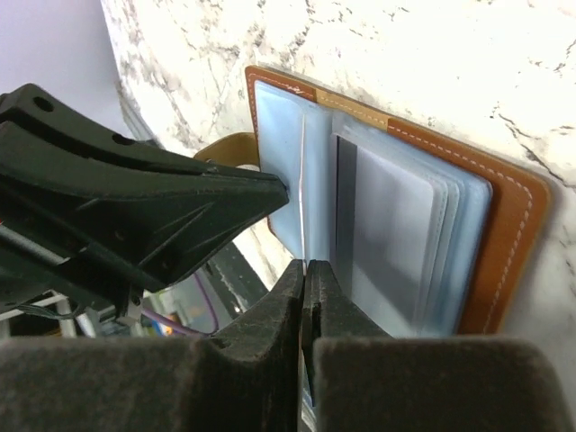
(1) how far away is point (359,168) from the camera in this shot
Give it in inches. Roughly is fine. Number only.
Solution: 5
(2) What's the depth to point (382,21)? Give it in inches. Roughly is fine. Number only.
Solution: 5
(3) 20 inches: is point (286,258) farther than that from the camera?
Solution: no
